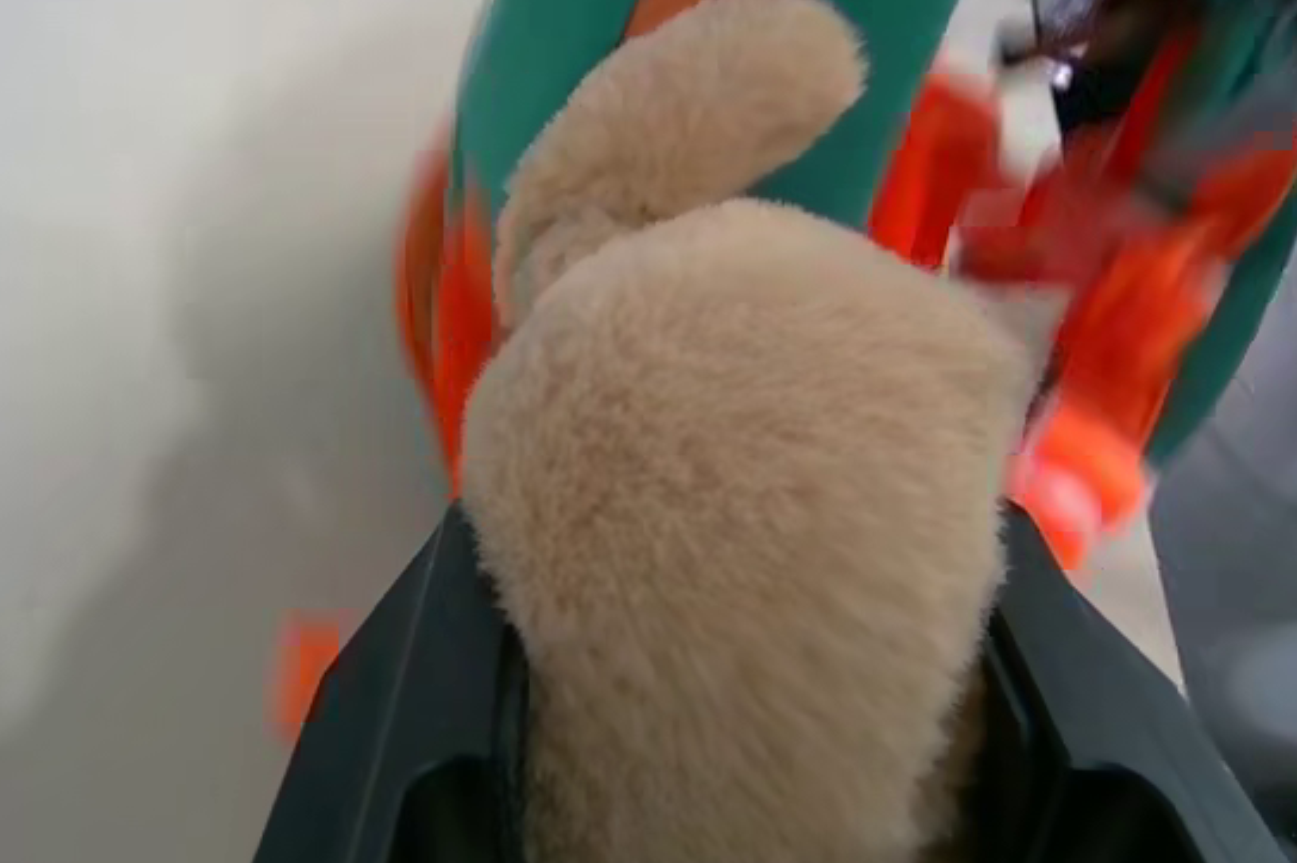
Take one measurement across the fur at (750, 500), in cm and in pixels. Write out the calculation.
Actual size: about 3.9 cm
Opposite edges: (464, 462), (998, 534)
Apparent size = sqrt((998 - 464)^2 + (534 - 462)^2) = 539 px
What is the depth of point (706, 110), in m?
0.091
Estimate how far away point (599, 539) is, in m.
0.063
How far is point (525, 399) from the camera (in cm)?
6.8
